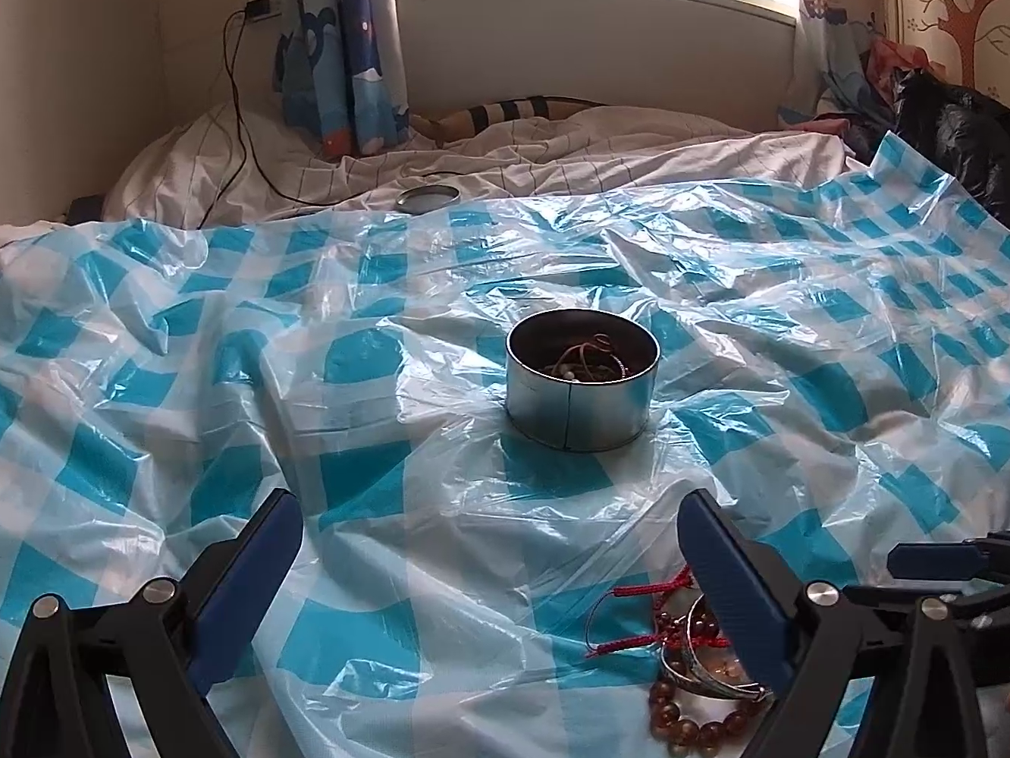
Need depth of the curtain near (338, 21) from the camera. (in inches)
26.8 in, roughly.
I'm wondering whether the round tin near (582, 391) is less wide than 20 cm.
Yes
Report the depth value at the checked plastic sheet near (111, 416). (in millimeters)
The camera is 267 mm from the checked plastic sheet near (111, 416).
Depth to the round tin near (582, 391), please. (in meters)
The camera is 0.257 m from the round tin near (582, 391).
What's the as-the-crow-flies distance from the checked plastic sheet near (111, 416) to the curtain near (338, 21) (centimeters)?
Just about 80.2 cm.
